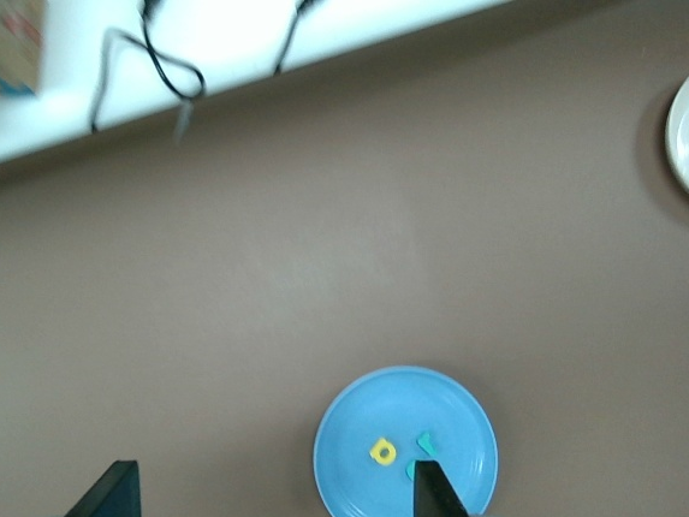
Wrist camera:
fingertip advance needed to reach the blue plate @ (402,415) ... 34.8 centimeters
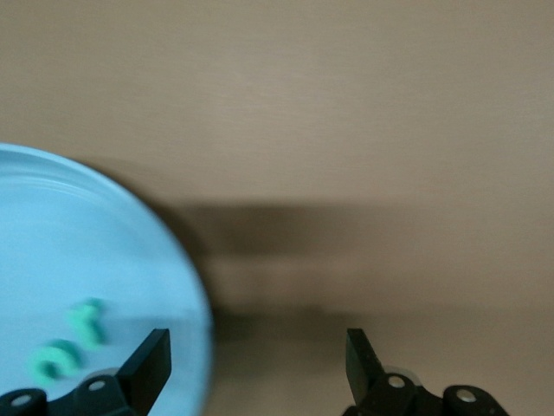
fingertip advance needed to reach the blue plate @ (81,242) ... 1.9 centimeters
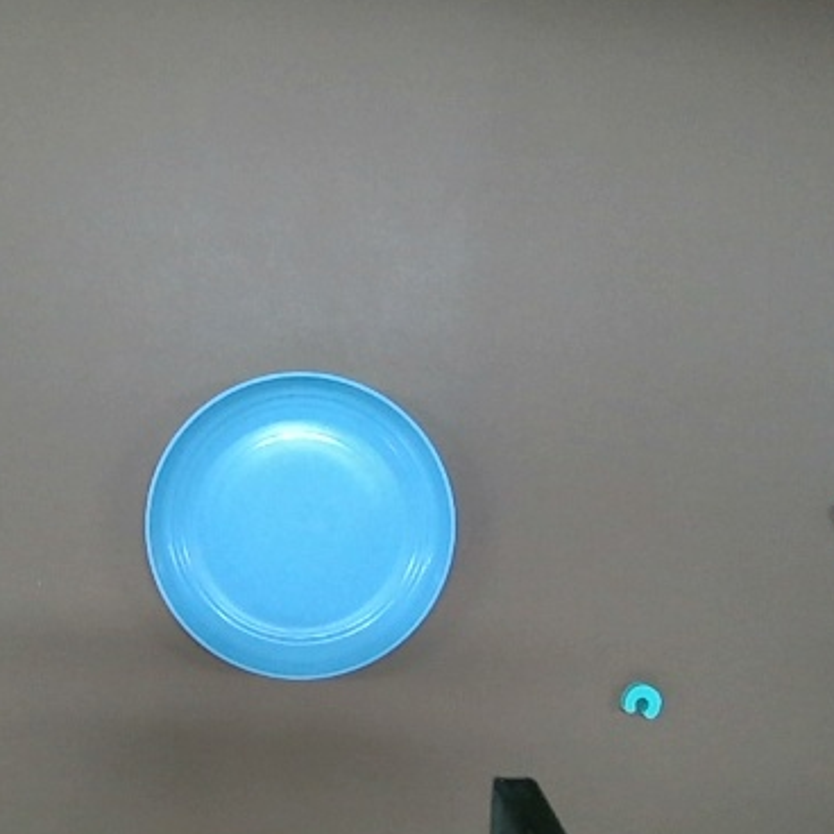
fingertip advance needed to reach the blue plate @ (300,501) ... 41.8 centimeters
